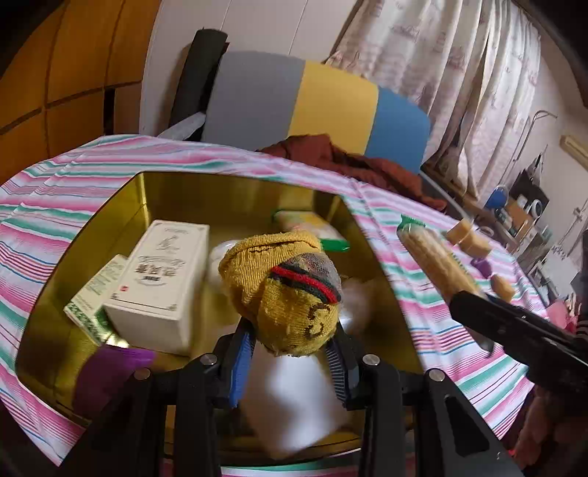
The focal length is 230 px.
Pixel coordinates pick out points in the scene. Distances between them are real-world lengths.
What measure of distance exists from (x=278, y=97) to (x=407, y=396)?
102.4cm

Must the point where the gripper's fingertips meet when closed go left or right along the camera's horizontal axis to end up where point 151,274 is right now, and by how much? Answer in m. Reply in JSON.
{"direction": "left", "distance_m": 0.084}

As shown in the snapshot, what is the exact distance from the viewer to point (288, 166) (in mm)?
443

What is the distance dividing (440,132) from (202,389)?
156.1 centimetres

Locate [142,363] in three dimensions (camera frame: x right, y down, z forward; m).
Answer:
(-0.098, 0.072, 0.116)

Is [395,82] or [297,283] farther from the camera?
[395,82]

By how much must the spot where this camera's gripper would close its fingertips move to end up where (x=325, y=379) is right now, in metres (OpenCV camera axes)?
(0.024, 0.046, 0.001)

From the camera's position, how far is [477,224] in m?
1.16

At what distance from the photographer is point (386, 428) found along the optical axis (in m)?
0.04

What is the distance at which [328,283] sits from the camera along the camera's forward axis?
3.74 inches

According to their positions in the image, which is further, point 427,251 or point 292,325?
point 427,251

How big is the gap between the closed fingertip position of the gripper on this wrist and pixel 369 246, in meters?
0.12

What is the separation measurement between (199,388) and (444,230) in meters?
0.59

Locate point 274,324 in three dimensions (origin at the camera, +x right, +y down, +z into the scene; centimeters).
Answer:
(-0.6, 2.7, 8.9)

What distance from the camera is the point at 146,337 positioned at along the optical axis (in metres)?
0.12

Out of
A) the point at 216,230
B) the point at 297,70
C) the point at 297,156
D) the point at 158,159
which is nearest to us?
the point at 216,230

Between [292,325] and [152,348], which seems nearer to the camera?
[292,325]

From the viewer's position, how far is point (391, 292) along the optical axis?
170 mm

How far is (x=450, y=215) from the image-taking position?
0.83 meters

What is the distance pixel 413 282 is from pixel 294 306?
0.25 m

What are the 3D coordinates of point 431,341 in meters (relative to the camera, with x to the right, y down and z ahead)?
(0.157, 0.093, 0.199)

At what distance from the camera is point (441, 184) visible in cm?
107.0

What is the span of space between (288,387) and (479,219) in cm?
176.2

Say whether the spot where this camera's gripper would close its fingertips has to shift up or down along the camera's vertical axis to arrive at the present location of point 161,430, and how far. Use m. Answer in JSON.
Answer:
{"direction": "down", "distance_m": 0.024}

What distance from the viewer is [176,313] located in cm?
10.7

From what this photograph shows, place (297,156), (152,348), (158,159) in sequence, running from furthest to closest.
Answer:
(297,156) > (158,159) > (152,348)

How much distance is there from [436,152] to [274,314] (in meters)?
1.60
